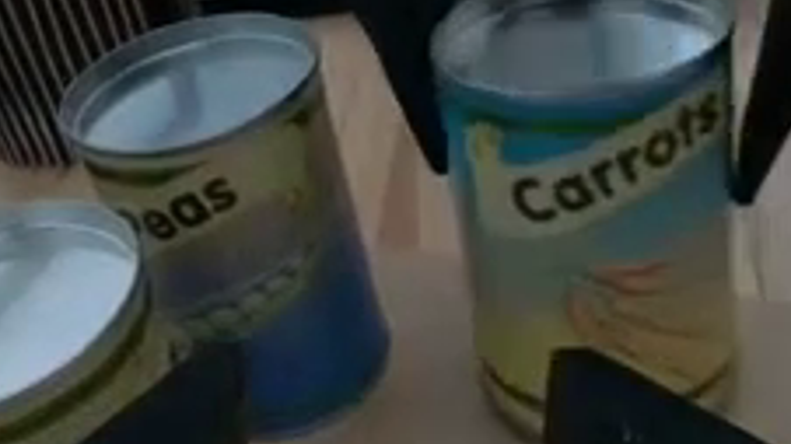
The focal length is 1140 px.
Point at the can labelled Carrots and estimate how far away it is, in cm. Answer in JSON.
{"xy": [593, 187], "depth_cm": 24.2}
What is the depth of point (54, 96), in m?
0.543
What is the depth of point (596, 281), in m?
0.256
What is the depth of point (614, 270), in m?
0.255
